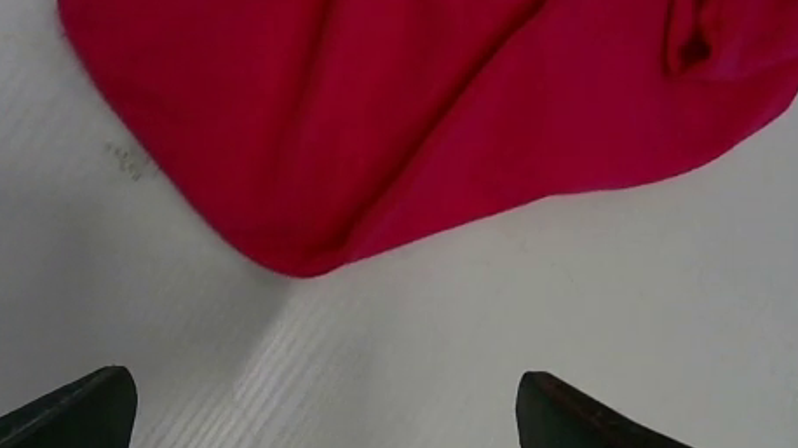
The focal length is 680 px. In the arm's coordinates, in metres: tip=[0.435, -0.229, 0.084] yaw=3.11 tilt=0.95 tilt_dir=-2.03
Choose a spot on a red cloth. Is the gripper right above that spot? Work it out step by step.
Red cloth: pixel (363, 65)
Spot straight below the gripper: (236, 356)
Offset right in the picture: about 0.033 m
Offset up in the picture: about 0.084 m
Picture right, in the arm's axes = (cos(yaw), sin(yaw)) = (cos(3.11), sin(3.11)) = (-1.000, 0.032)
Picture up, in the arm's axes = (-sin(yaw), cos(yaw)) = (-0.032, -1.000)
Move = offset right * picture right + offset up * picture up = 0.033 * (-1.000, 0.032) + 0.084 * (-0.032, -1.000) = (-0.036, -0.083) m
Goal = tip + move = (0.435, -0.229) + (-0.036, -0.083) = (0.399, -0.312) m
Distance to move = sqrt((-0.036)^2 + (-0.083)^2) = 0.090 m
Lined up (within 0.02 m)? 0.090 >= 0.02, so no
